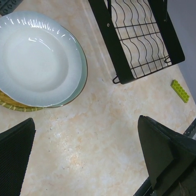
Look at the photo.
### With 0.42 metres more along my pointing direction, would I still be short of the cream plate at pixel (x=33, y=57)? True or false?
False.

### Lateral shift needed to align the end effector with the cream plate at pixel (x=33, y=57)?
Left: 112 millimetres.

